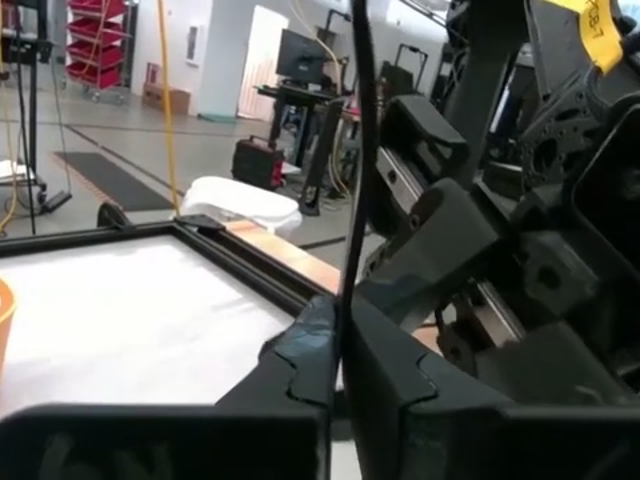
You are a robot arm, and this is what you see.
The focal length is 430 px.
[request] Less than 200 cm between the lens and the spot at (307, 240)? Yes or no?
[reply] No.
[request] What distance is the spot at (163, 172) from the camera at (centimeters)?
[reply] That's 362.4 cm.
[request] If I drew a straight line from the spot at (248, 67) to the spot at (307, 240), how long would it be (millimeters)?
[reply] Close to 3310 mm.
